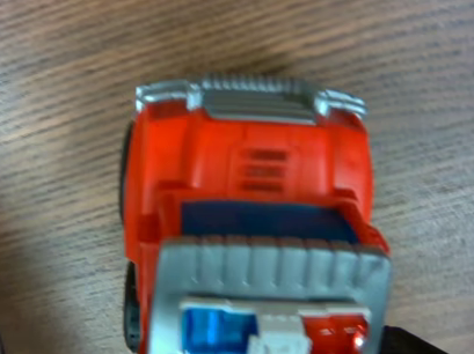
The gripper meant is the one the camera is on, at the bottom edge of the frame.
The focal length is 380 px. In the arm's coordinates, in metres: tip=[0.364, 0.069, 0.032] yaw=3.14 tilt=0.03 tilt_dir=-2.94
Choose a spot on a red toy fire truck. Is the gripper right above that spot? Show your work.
Red toy fire truck: at (259, 275)
Going straight down, the gripper lands at: (188, 250)
Gap right in the image ~ 0.010 m
Gap up in the image ~ 0.036 m, ignoring height (the point only appears below the landing spot because of the viewpoint)
Image right, in the arm's axes = (cos(yaw), sin(yaw)) = (cos(3.14), sin(3.14)) = (-1.000, 0.002)
Image up, in the arm's axes = (-sin(yaw), cos(yaw)) = (-0.002, -1.000)
Move = gap right * image right + gap up * image up = 0.010 * (-1.000, 0.002) + 0.036 * (-0.002, -1.000) = (-0.010, -0.036) m
Goal = tip + move = (0.364, 0.069) + (-0.010, -0.036) = (0.354, 0.033) m
Distance to move = sqrt((-0.010)**2 + (-0.036)**2) = 0.037 m
Lined up (within 0.02 m)? 0.037 >= 0.02, so no
